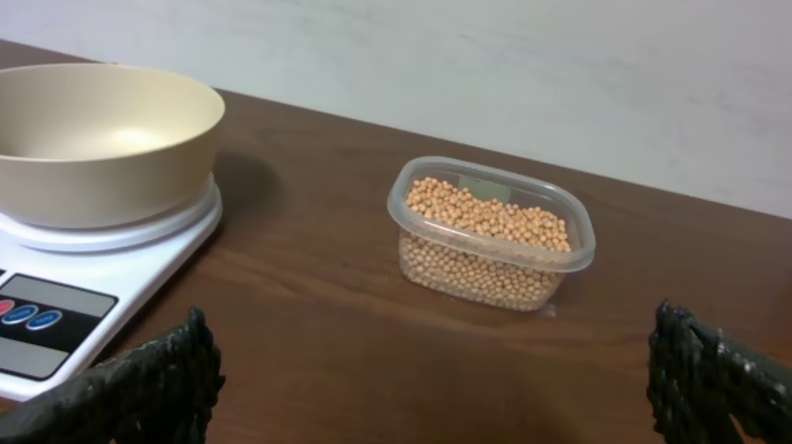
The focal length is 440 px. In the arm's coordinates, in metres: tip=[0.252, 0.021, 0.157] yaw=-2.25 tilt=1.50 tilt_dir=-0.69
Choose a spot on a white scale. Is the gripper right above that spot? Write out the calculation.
White scale: pixel (80, 275)
Going straight down, the gripper lands: below the image
Error right in the image ≈ -0.199 m
Error up in the image ≈ 0.149 m
Image right, in the arm's axes = (cos(yaw), sin(yaw)) = (cos(-2.25), sin(-2.25)) = (-0.628, -0.778)
Image up, in the arm's axes = (-sin(yaw), cos(yaw)) = (0.778, -0.628)
Move = error right × image right + error up × image up = -0.199 × (-0.628, -0.778) + 0.149 × (0.778, -0.628) = (0.241, 0.061) m
New position = tip + move = (0.252, 0.021) + (0.241, 0.061) = (0.493, 0.082) m
Distance to move = √(0.241² + 0.061²) = 0.249 m
Lined up (within 0.02 m)? 0.249 ≥ 0.02, so no
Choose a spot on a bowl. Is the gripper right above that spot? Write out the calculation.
Bowl: pixel (107, 126)
Going straight down, the gripper lands: below the image
Error right in the image ≈ -0.254 m
Error up in the image ≈ 0.277 m
Image right, in the arm's axes = (cos(yaw), sin(yaw)) = (cos(-2.25), sin(-2.25)) = (-0.628, -0.778)
Image up, in the arm's axes = (-sin(yaw), cos(yaw)) = (0.778, -0.628)
Move = error right × image right + error up × image up = -0.254 × (-0.628, -0.778) + 0.277 × (0.778, -0.628) = (0.375, 0.024) m
New position = tip + move = (0.252, 0.021) + (0.375, 0.024) = (0.627, 0.045) m
Distance to move = √(0.375² + 0.024²) = 0.376 m
Lined up (within 0.02 m)? 0.376 ≥ 0.02, so no
